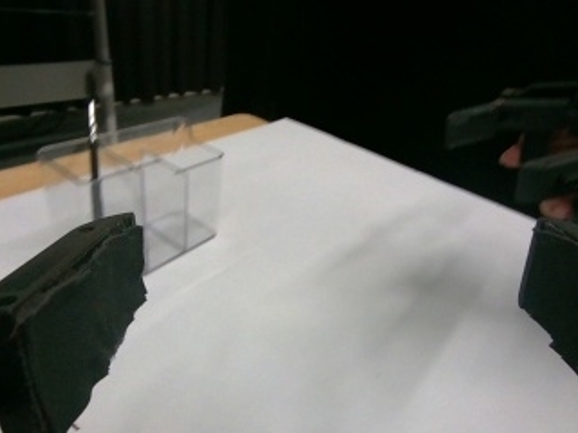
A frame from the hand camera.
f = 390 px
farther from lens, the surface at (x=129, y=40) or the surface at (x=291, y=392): the surface at (x=129, y=40)
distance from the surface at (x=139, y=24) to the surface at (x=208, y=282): 218.2 centimetres
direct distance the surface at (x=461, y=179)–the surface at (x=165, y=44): 185.2 centimetres
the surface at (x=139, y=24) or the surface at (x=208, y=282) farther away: the surface at (x=139, y=24)
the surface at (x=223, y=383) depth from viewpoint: 25.5 centimetres
